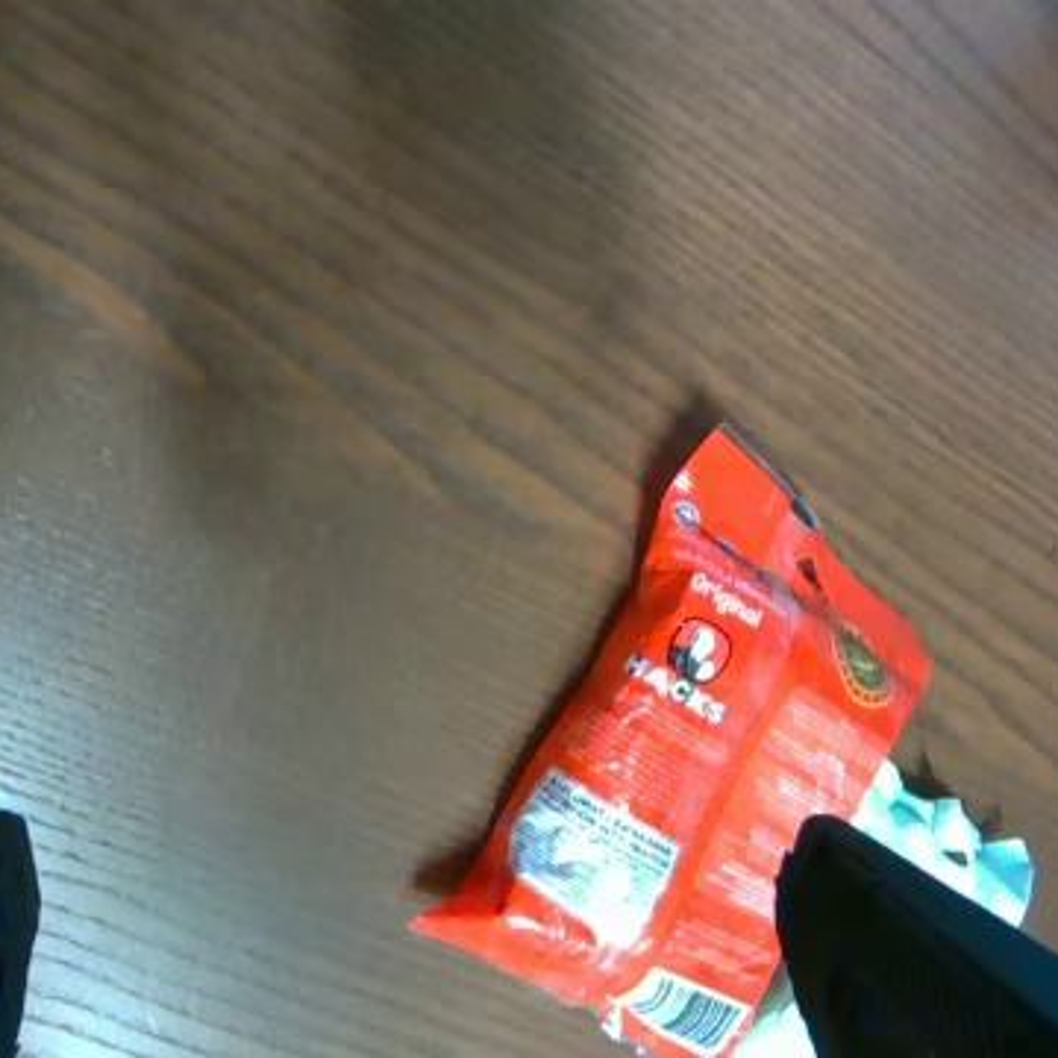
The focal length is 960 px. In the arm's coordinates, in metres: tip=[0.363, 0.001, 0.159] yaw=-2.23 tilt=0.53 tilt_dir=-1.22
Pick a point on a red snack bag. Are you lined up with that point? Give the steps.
Red snack bag: at (742, 703)
Spot straight below the gripper: (210, 644)
Offset right in the picture ≈ 0.140 m
Offset up in the picture ≈ -0.016 m
Picture right, in the arm's axes = (cos(yaw), sin(yaw)) = (cos(-2.23), sin(-2.23)) = (-0.612, -0.790)
Picture up, in the arm's axes = (-sin(yaw), cos(yaw)) = (0.790, -0.612)
Move = offset right × picture right + offset up × picture up = 0.140 × (-0.612, -0.790) + (-0.016) × (0.790, -0.612) = (-0.098, -0.101) m
New position = tip + move = (0.363, 0.001) + (-0.098, -0.101) = (0.265, -0.100) m
Distance to move = √((-0.098)² + (-0.101)²) = 0.141 m
Lined up (within 0.02 m)? 0.141 ≥ 0.02, so no
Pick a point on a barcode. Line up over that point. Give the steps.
Barcode: at (677, 1009)
Spot straight below the gripper: (210, 644)
Offset right in the picture ≈ 0.126 m
Offset up in the picture ≈ -0.104 m
Picture right, in the arm's axes = (cos(yaw), sin(yaw)) = (cos(-2.23), sin(-2.23)) = (-0.612, -0.790)
Picture up, in the arm's axes = (-sin(yaw), cos(yaw)) = (0.790, -0.612)
Move = offset right × picture right + offset up × picture up = 0.126 × (-0.612, -0.790) + (-0.104) × (0.790, -0.612) = (-0.159, -0.036) m
New position = tip + move = (0.363, 0.001) + (-0.159, -0.036) = (0.204, -0.035) m
Distance to move = √((-0.159)² + (-0.036)²) = 0.163 m
Lined up before moving (within 0.02 m)? 0.163 ≥ 0.02, so no
